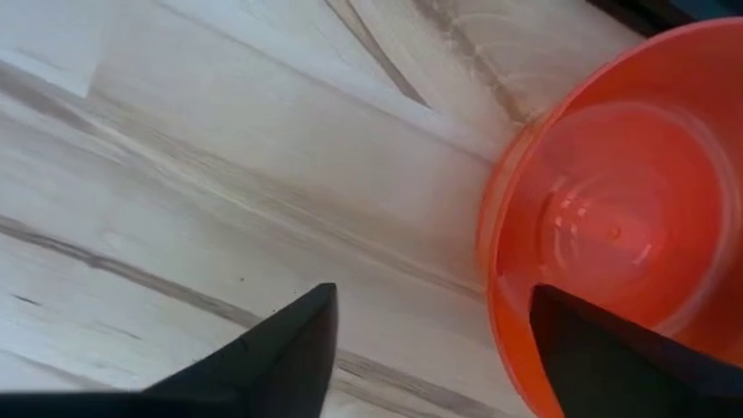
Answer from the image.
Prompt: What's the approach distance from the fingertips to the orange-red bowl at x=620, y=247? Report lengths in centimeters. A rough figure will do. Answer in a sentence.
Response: Moving straight along its axis, the tool tip reaches the level of the orange-red bowl at x=620, y=247 after 4 centimeters.

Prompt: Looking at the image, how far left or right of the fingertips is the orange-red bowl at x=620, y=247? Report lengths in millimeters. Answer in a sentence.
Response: Relative to the jaws, the side-to-side position of the orange-red bowl at x=620, y=247 is 65 millimeters to the right.

